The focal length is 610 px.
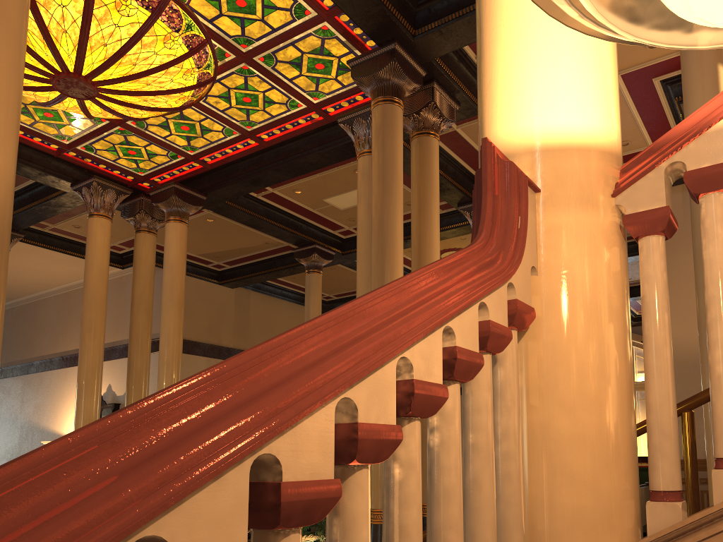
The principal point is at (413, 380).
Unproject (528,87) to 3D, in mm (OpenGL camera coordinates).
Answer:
(262, 669, -1404)

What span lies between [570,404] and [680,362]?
10.1 meters

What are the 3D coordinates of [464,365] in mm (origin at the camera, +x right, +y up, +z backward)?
(90, 24, -1009)

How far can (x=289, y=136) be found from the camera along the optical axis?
8978 mm

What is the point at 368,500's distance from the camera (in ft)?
2.61

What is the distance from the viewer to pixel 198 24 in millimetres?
6563

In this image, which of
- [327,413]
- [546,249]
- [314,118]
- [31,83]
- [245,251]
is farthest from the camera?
[245,251]

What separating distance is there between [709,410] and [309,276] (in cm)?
941

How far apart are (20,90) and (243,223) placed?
831 centimetres

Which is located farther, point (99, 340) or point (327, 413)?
point (99, 340)

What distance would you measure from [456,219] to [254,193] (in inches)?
151

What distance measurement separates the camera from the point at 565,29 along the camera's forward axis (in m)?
1.40

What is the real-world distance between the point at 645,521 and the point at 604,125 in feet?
33.3

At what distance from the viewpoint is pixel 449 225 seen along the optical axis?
1207cm

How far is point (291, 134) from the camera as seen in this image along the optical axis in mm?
8957

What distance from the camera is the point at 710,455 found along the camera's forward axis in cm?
502

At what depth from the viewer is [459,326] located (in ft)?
3.29

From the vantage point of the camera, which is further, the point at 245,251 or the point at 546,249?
the point at 245,251

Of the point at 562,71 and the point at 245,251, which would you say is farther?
the point at 245,251

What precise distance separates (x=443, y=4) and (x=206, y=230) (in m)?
7.85

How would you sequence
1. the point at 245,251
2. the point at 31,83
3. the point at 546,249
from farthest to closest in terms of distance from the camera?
the point at 245,251 → the point at 31,83 → the point at 546,249

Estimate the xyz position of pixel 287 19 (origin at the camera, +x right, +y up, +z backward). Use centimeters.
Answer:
(-138, 392, -666)

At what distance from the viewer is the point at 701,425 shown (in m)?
10.1
